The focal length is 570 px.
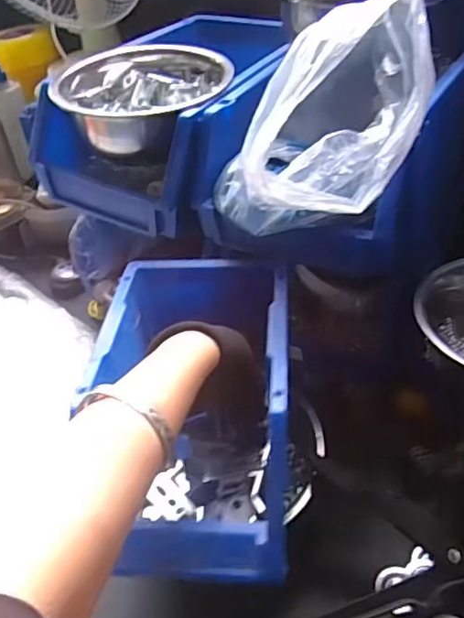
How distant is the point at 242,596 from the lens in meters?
0.480

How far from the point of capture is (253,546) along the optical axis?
38.4 centimetres

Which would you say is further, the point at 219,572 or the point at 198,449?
the point at 198,449

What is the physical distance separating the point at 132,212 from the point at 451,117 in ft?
1.266

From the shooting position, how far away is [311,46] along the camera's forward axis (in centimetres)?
40.4

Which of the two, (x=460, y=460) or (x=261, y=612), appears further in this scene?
(x=460, y=460)

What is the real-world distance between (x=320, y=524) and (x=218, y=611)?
11.1 centimetres

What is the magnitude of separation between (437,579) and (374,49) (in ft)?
1.437

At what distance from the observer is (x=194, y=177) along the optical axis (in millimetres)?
548

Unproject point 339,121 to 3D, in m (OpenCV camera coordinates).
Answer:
(0.103, -0.179, 0.532)

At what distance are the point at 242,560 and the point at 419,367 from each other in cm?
27.2

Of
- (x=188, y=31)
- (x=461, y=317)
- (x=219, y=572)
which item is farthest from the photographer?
(x=188, y=31)

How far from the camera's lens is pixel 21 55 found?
3.382 ft

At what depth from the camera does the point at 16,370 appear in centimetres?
74.6

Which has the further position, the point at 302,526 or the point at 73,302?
the point at 73,302

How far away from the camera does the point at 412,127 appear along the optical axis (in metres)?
0.417

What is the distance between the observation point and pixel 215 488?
45.9 cm

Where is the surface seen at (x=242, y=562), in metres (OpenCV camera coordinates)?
(0.007, 0.168, 0.385)

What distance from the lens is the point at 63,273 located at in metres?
0.825

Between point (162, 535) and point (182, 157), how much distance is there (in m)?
0.331

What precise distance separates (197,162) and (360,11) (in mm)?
206

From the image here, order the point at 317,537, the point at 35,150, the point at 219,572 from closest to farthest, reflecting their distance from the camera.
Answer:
the point at 219,572, the point at 317,537, the point at 35,150

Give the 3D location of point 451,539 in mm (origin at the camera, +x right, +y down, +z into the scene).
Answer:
(178, 186, 464)
